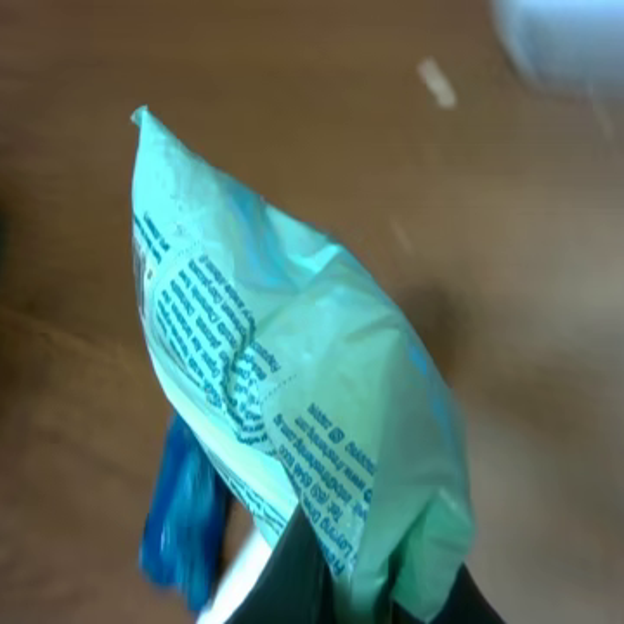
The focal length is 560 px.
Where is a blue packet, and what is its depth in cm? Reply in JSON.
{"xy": [184, 529], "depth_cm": 30.7}
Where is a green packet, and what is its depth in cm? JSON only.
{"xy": [307, 390], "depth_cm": 8.0}
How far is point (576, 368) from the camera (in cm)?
27.8
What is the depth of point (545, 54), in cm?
28.2
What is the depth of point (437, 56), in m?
0.330
